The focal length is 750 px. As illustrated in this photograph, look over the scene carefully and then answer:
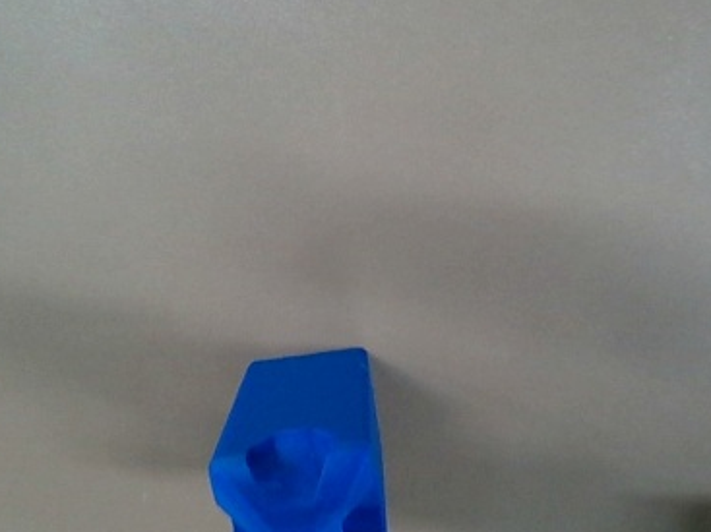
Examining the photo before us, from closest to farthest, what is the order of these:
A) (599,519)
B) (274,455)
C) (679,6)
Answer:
(274,455) → (679,6) → (599,519)

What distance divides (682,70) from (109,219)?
20.9 cm

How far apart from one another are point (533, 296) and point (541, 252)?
0.056ft

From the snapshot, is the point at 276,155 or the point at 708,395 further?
the point at 708,395

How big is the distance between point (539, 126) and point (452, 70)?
0.037 m

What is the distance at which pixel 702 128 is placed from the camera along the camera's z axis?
26.4 centimetres

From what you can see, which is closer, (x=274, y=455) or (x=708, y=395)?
(x=274, y=455)

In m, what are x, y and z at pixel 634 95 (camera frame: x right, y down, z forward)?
(0.098, -0.060, 0.261)

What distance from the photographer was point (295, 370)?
268 mm

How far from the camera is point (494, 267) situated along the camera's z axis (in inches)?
10.83

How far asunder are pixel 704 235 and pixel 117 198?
8.43 inches

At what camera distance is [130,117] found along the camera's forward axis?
0.862ft

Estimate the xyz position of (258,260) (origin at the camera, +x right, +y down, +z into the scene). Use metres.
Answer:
(-0.035, -0.002, 0.274)

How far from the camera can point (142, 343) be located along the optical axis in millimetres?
281

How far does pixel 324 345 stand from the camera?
0.282m

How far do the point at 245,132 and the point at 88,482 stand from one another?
5.93 inches

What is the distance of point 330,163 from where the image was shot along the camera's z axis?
0.874 ft

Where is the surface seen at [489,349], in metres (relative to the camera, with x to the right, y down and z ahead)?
(0.051, 0.032, 0.282)

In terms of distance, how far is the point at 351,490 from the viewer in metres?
0.203

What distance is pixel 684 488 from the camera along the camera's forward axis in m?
0.296

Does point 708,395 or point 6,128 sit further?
point 708,395

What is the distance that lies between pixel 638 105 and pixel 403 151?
85 millimetres

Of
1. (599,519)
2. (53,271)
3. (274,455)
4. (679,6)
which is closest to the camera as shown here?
(274,455)
